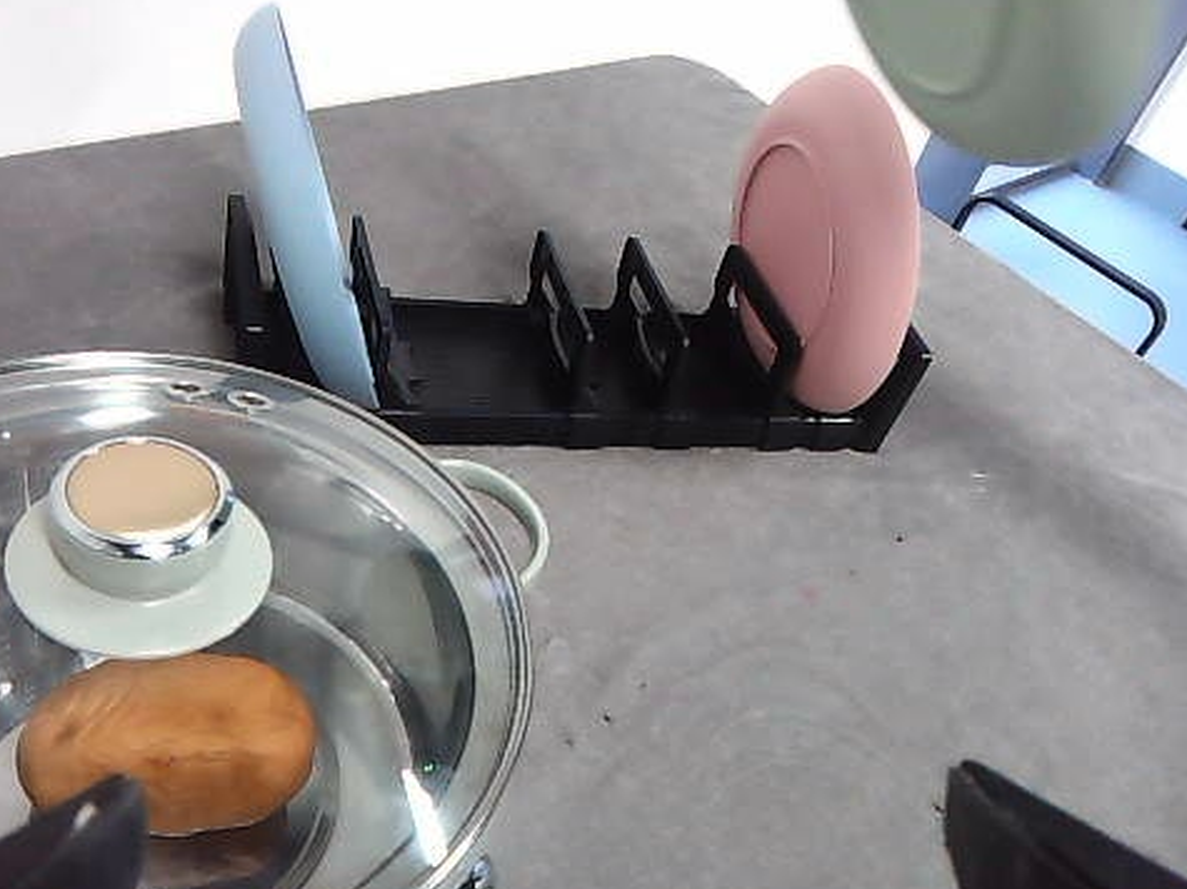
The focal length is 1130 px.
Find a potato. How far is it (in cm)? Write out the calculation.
Location: (216, 732)
Edge pixels: (18, 745), (313, 745)
Apparent span = 313 − 18 = 295 px
Physical span ≈ 9.2 cm
Distance from the camera = focal length × physical span ÷ apparent span = 1130 × 9.2 ÷ 295 = 35.2 cm
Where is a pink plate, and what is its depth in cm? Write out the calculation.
Location: (825, 196)
Edge pixels: (783, 93), (885, 375)
Apparent span = √((885 − 783)² + (375 − 93)²) = 300 px
Physical span ≈ 17.4 cm
Distance from the camera = focal length × physical span ÷ apparent span = 1130 × 17.4 ÷ 300 = 65.5 cm
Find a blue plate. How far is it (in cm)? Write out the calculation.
Location: (293, 213)
Edge pixels: (256, 222), (331, 203)
Apparent span = √((331 − 256)² + (222 − 203)²) = 77 px
Physical span ≈ 3.5 cm
Distance from the camera = focal length × physical span ÷ apparent span = 1130 × 3.5 ÷ 77 = 51.4 cm
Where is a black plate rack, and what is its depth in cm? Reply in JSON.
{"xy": [538, 370], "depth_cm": 71.0}
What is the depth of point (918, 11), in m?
0.54
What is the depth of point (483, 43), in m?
0.98
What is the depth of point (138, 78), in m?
0.78
